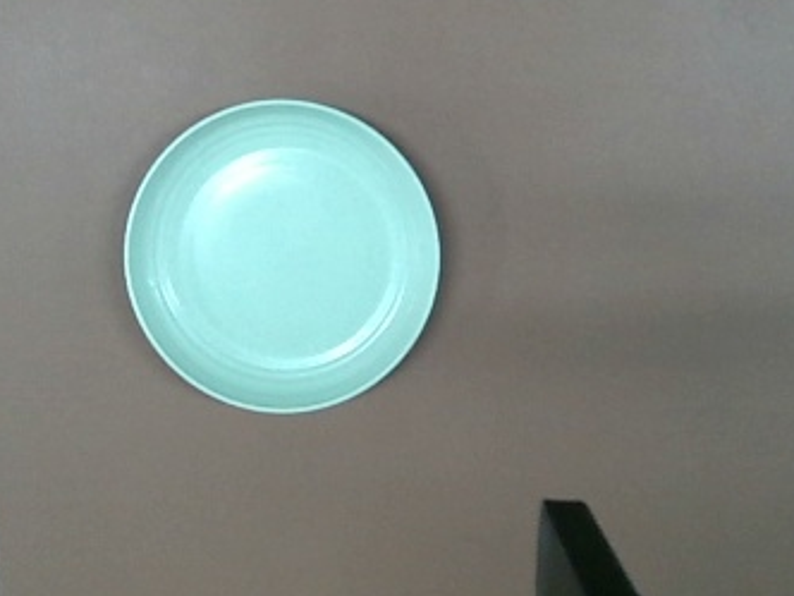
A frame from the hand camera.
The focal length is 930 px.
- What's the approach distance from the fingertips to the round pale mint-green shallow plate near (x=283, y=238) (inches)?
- 17.4 inches or so.
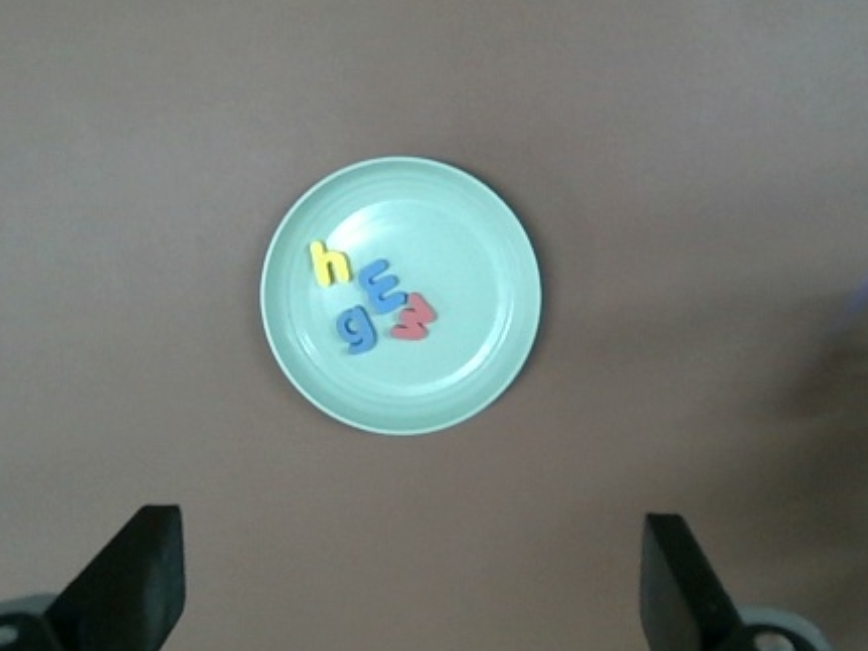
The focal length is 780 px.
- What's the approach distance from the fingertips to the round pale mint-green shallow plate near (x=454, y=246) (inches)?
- 16.3 inches or so.
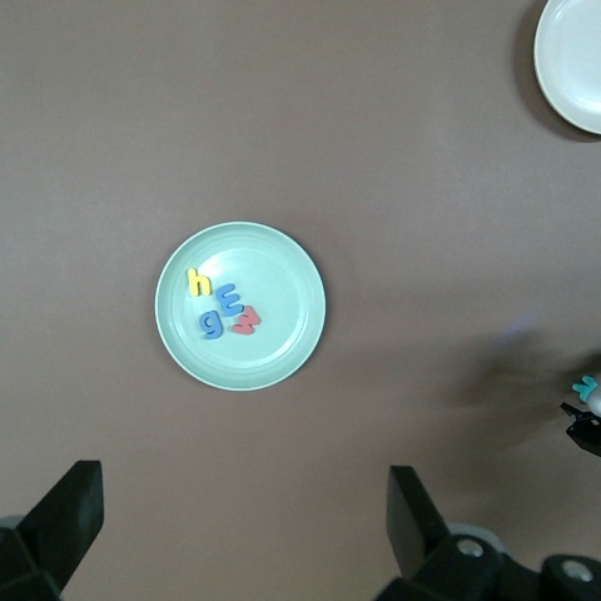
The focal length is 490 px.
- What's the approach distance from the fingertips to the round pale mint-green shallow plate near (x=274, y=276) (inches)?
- 16.9 inches or so.
